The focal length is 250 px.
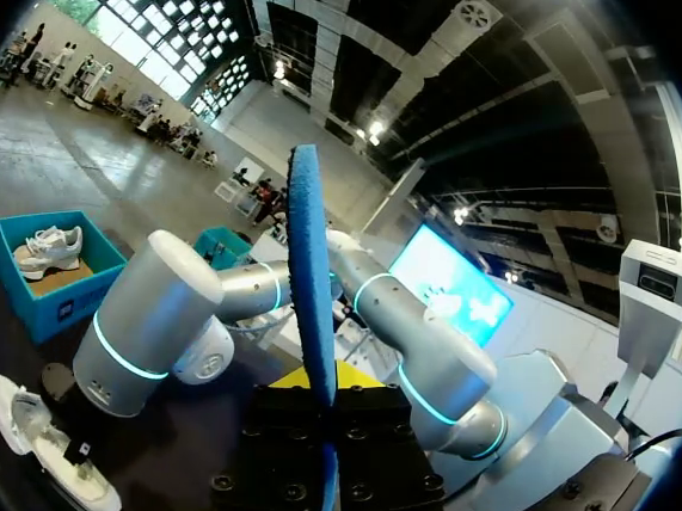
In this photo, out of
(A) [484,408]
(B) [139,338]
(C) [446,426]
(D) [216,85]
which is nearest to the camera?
(B) [139,338]

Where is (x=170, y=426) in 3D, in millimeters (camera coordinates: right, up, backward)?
(-377, -381, -368)

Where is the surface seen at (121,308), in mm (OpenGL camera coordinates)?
(-179, -42, -145)

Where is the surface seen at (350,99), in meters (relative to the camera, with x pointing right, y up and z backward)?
(0.337, 4.766, -6.677)

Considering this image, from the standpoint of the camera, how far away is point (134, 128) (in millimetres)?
4939

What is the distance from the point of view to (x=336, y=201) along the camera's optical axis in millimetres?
8354

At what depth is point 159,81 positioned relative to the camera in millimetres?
4848

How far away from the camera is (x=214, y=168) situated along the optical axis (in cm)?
728.4

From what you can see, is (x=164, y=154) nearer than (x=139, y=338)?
No

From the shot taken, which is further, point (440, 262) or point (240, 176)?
point (240, 176)

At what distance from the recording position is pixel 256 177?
7539mm

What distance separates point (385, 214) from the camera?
7.557 m

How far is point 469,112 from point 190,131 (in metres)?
8.334

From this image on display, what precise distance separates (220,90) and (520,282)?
12263 millimetres

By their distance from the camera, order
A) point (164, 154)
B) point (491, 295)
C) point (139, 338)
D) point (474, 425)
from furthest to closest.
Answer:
point (164, 154)
point (491, 295)
point (474, 425)
point (139, 338)

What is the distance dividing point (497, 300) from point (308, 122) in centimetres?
836.3

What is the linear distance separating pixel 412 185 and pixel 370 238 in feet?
7.217

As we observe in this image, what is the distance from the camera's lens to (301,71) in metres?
6.376

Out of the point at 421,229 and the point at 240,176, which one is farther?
the point at 240,176

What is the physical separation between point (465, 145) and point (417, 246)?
496.6cm

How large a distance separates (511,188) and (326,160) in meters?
5.874

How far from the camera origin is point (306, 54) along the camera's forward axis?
18.007 ft

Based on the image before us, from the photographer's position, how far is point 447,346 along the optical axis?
27.5cm
